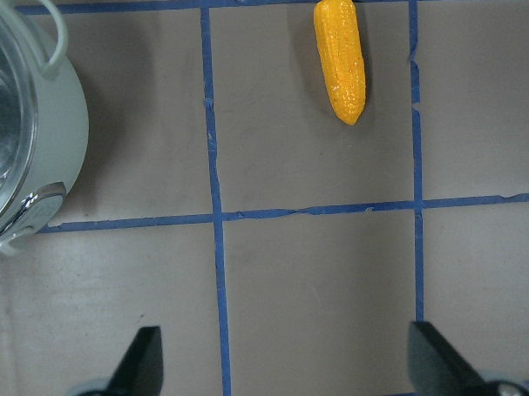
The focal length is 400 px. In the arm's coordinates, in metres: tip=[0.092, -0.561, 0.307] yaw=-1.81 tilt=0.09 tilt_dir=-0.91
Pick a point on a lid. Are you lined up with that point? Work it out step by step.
Lid: at (3, 110)
Spot straight below the gripper: (249, 231)
Error right in the image ≈ -0.239 m
Error up in the image ≈ 0.130 m
Image right, in the arm's axes = (cos(yaw), sin(yaw)) = (cos(-1.81), sin(-1.81)) = (-0.237, -0.972)
Image up, in the arm's axes = (-sin(yaw), cos(yaw)) = (0.972, -0.237)
Move = error right × image right + error up × image up = -0.239 × (-0.237, -0.972) + 0.130 × (0.972, -0.237) = (0.183, 0.201) m
Goal = tip + move = (0.092, -0.561) + (0.183, 0.201) = (0.275, -0.360) m
Length of the move = √(0.183² + 0.201²) = 0.272 m
Lined up (within 0.02 m)? 0.272 ≥ 0.02, so no
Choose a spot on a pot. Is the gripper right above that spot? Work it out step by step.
Pot: at (28, 100)
Spot straight below the gripper: (249, 231)
Error right in the image ≈ -0.177 m
Error up in the image ≈ 0.125 m
Image right, in the arm's axes = (cos(yaw), sin(yaw)) = (cos(-1.81), sin(-1.81)) = (-0.237, -0.972)
Image up, in the arm's axes = (-sin(yaw), cos(yaw)) = (0.972, -0.237)
Move = error right × image right + error up × image up = -0.177 × (-0.237, -0.972) + 0.125 × (0.972, -0.237) = (0.163, 0.142) m
Goal = tip + move = (0.092, -0.561) + (0.163, 0.142) = (0.255, -0.419) m
Length of the move = √(0.163² + 0.142²) = 0.216 m
Lined up (within 0.02 m)? 0.216 ≥ 0.02, so no
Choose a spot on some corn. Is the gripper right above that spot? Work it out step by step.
Corn: at (335, 25)
Spot straight below the gripper: (249, 231)
Error right in the image ≈ 0.090 m
Error up in the image ≈ 0.217 m
Image right, in the arm's axes = (cos(yaw), sin(yaw)) = (cos(-1.81), sin(-1.81)) = (-0.237, -0.972)
Image up, in the arm's axes = (-sin(yaw), cos(yaw)) = (0.972, -0.237)
Move = error right × image right + error up × image up = 0.090 × (-0.237, -0.972) + 0.217 × (0.972, -0.237) = (0.190, -0.139) m
Goal = tip + move = (0.092, -0.561) + (0.190, -0.139) = (0.282, -0.700) m
Length of the move = √(0.190² + (-0.139)²) = 0.235 m
Lined up (within 0.02 m)? 0.235 ≥ 0.02, so no
